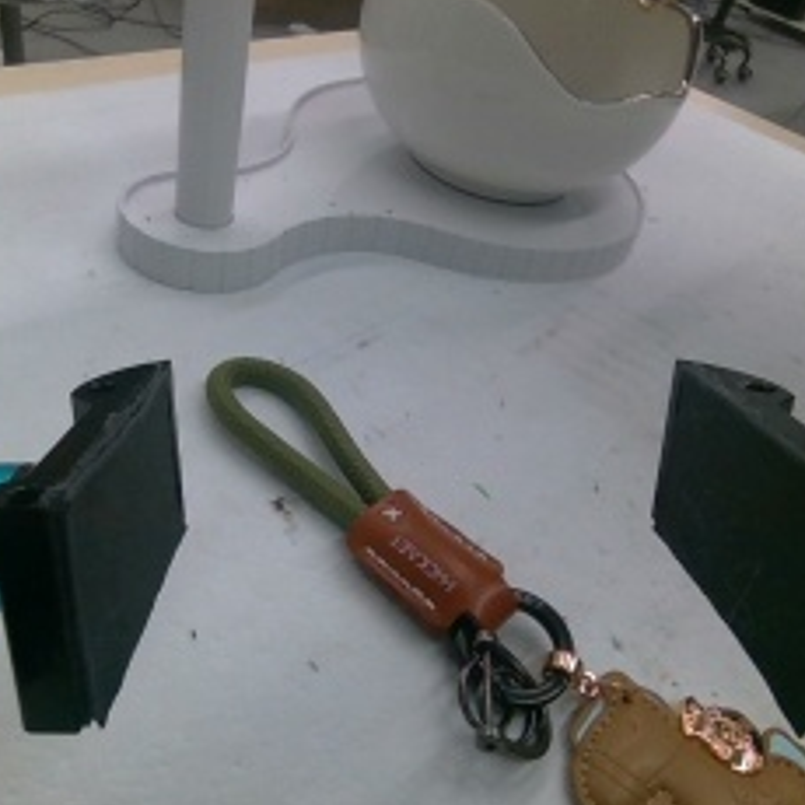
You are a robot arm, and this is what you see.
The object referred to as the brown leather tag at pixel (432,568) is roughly 0.04 metres long.
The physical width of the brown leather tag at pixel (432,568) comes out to 0.02 metres.
